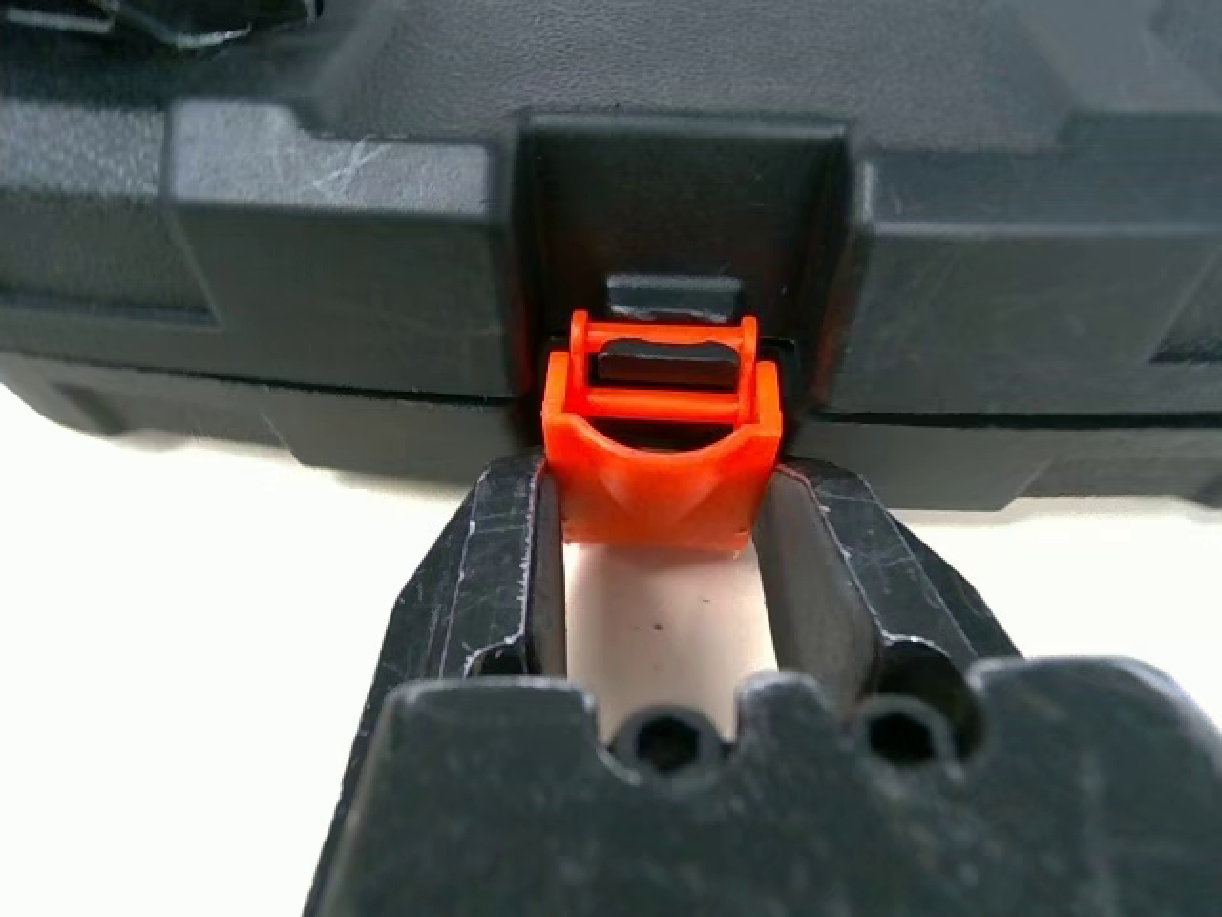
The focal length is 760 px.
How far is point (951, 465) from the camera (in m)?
0.10
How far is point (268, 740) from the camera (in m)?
0.11
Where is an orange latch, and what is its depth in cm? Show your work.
Position in the image: (625, 495)
Edge pixels: (542, 427), (780, 435)
Apparent size = √((780 − 542)² + (435 − 427)²) = 238 px
Actual size ≈ 2.8 cm
Depth = focal length × actual size / apparent size = 760 × 2.8 / 238 = 8.9 cm
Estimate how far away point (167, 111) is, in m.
0.08
